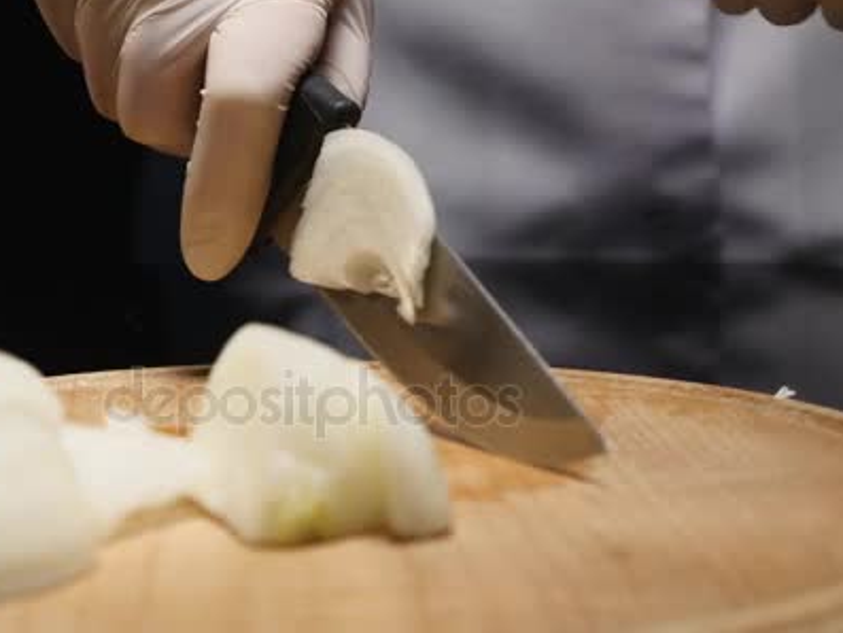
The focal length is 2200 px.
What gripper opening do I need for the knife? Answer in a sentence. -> Measured across, the knife comes to 1.5 inches.
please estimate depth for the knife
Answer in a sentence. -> From the lens, the knife is about 27.5 inches away.
